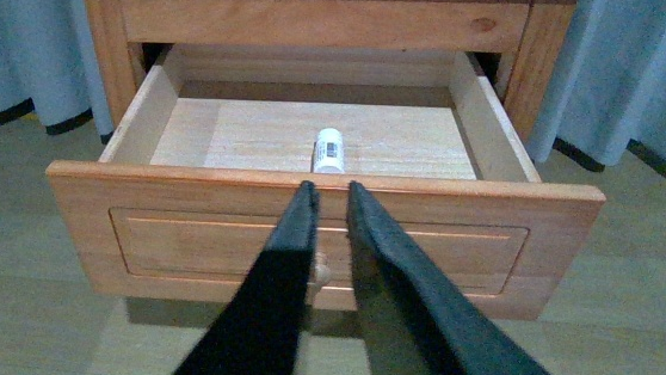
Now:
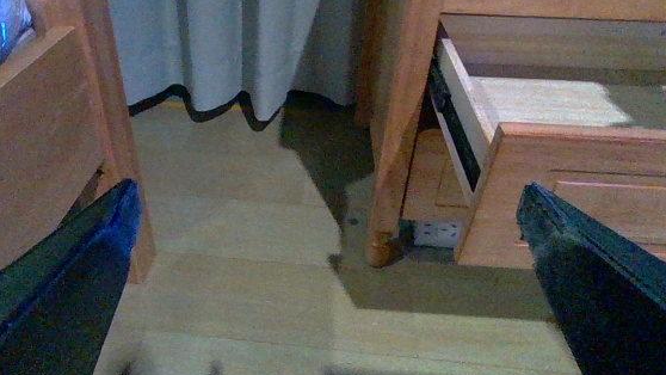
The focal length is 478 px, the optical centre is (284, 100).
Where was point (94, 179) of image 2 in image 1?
hidden
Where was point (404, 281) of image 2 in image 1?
hidden
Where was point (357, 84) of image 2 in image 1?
hidden
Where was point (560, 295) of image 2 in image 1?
on the gripper
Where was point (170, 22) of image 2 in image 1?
hidden
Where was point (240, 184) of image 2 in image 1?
hidden
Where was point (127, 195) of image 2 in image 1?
on the gripper
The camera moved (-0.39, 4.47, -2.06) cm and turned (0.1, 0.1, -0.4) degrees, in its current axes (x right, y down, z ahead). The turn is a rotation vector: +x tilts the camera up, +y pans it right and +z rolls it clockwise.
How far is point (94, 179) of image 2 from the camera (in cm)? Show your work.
Same point in image 1: hidden, so can't triangulate
Depth ≈ 54.1 cm
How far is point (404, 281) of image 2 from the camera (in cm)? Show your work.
Same point in image 1: hidden, so can't triangulate
Depth ≈ 66.9 cm
